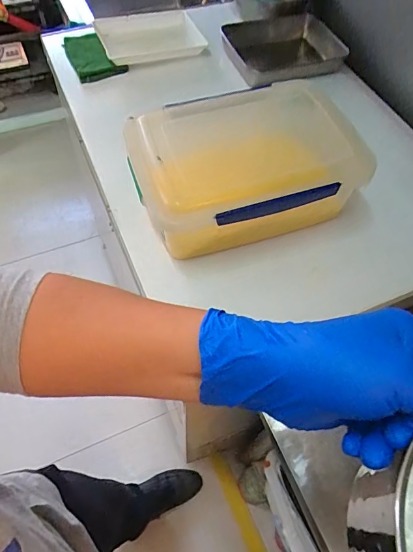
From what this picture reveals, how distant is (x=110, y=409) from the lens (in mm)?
1382

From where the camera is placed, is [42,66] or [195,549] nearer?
[195,549]

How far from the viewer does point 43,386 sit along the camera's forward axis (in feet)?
0.93

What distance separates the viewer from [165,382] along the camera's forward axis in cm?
25.8

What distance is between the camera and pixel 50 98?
231.6 cm

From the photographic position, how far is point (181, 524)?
125.3 centimetres

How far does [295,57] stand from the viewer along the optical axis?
44.12 inches

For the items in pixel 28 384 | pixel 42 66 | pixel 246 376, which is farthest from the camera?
pixel 42 66

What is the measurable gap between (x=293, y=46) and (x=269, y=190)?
722 millimetres

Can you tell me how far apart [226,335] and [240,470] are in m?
1.18

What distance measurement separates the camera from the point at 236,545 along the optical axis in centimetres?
121.9

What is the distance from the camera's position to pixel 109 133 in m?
1.12

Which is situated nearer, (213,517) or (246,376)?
(246,376)

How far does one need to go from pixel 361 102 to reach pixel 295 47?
0.34 m

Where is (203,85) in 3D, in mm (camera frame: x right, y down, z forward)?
(-8, -503, 1072)

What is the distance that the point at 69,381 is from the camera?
0.917 feet

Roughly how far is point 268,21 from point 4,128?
178.1cm

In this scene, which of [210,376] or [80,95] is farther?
[80,95]

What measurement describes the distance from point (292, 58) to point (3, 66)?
5.880ft

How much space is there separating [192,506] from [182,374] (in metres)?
1.21

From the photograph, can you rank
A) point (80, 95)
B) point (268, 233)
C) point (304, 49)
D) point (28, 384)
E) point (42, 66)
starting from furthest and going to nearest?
point (42, 66)
point (304, 49)
point (80, 95)
point (268, 233)
point (28, 384)

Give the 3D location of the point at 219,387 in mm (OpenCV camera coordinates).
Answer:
(8, 66, 240)

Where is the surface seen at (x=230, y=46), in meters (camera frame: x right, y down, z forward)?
(0.061, -0.583, 1.033)
